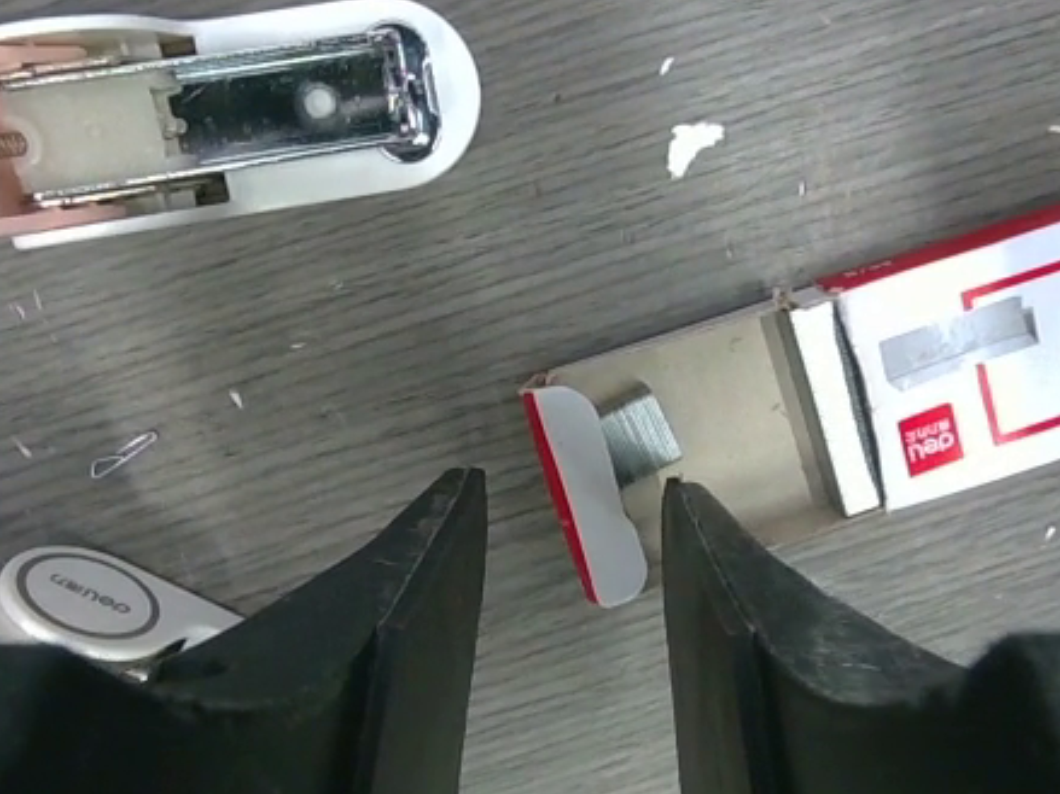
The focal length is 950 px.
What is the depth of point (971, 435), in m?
0.153
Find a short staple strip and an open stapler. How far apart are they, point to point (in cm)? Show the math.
Short staple strip: pixel (638, 438), depth ≈ 15.7 cm
Open stapler: pixel (230, 107), depth ≈ 12.8 cm
Gap in the image plane ≈ 7.4 cm
Depth gap = 15.7 - 12.8 = 2.9 cm
Straight-line distance = sqrt(gap in the image plane^2 + depth gap^2) = sqrt(7.4^2 + 2.9^2) = 7.9 cm
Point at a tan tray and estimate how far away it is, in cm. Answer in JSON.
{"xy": [742, 406], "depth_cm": 16.0}
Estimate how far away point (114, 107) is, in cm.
12.3
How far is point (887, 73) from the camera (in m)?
0.150
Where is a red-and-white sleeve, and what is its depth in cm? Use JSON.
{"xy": [1051, 324], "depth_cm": 15.0}
